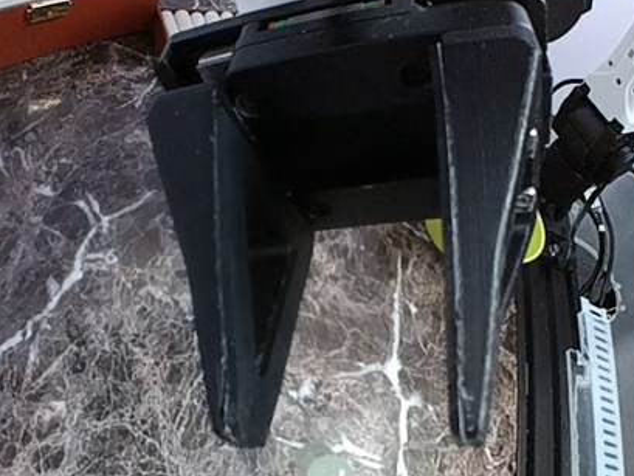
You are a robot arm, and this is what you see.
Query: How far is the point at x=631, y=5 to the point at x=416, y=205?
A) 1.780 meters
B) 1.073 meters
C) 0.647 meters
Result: C)
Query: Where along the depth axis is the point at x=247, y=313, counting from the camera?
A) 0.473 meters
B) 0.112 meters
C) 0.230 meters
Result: B)
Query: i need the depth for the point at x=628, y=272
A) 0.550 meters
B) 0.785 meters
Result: A)
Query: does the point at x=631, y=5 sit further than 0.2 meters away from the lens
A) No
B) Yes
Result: B)
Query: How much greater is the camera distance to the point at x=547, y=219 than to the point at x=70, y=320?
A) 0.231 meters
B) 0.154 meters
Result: A)
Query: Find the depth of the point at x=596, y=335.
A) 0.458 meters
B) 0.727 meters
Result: A)
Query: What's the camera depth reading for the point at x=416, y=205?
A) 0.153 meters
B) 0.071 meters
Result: A)
